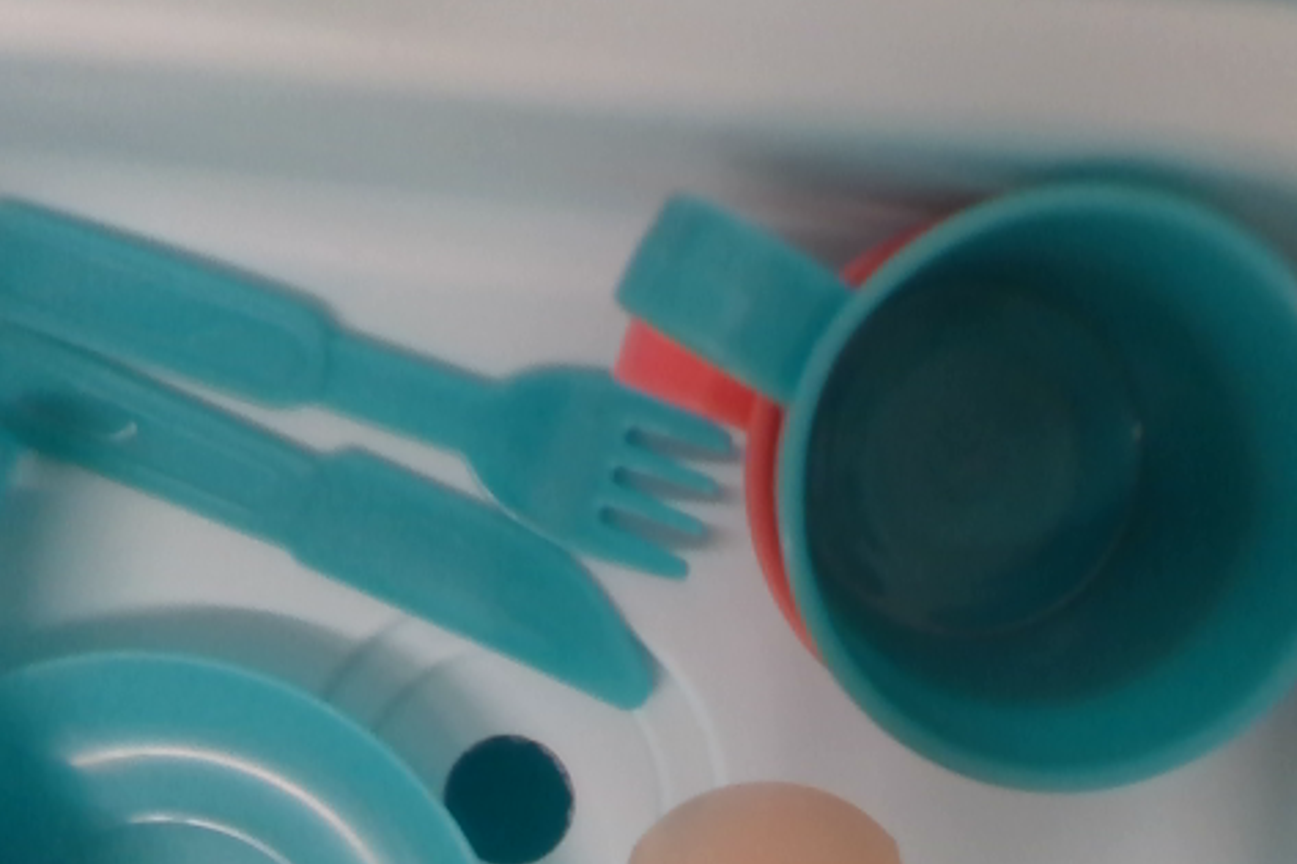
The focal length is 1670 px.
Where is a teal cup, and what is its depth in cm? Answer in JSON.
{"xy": [1076, 453], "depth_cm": 20.3}
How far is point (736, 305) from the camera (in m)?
0.156
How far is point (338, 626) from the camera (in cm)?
22.8
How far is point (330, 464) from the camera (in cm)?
22.6
